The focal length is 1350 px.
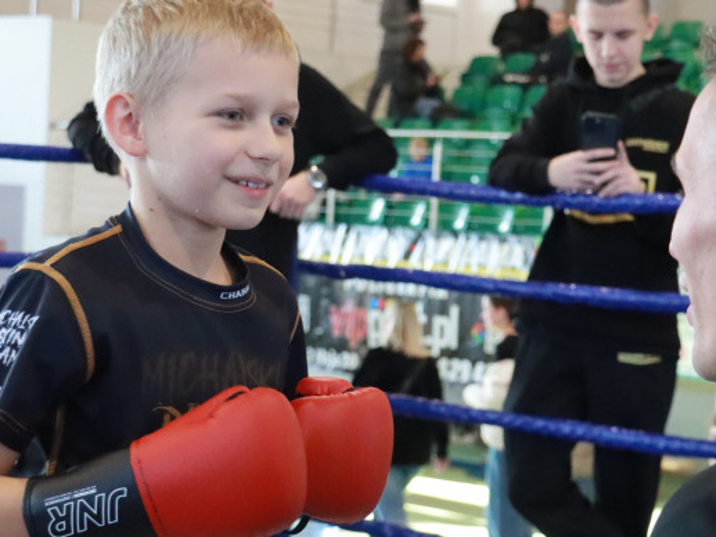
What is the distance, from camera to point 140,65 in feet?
5.08

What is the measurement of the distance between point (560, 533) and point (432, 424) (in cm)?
269

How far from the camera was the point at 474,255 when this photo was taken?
28.5 feet

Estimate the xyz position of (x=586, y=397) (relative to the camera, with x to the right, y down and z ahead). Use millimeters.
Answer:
(502, 285, 2961)

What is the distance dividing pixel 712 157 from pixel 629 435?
1886 mm

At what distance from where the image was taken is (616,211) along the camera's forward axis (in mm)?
2752

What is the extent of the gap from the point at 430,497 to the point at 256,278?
6202mm

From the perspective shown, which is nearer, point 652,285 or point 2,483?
point 2,483

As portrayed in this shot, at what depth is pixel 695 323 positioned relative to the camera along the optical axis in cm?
91

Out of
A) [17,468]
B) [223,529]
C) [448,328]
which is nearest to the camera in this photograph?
[223,529]

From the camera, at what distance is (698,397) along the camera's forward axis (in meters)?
9.09

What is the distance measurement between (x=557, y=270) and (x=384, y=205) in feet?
25.7

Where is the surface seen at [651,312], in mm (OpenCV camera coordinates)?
(615, 91, 2825)

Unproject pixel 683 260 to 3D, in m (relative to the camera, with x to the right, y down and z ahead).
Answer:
(0.22, -0.01, 0.90)

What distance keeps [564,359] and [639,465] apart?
0.28 m

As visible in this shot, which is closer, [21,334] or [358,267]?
[21,334]

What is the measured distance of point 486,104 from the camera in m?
12.4

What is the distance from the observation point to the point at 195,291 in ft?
5.13

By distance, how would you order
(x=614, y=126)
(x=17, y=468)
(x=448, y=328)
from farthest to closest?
1. (x=448, y=328)
2. (x=614, y=126)
3. (x=17, y=468)

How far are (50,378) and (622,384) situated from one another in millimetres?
1673

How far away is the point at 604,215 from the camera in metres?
2.97

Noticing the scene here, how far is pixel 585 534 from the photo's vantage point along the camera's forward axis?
111 inches
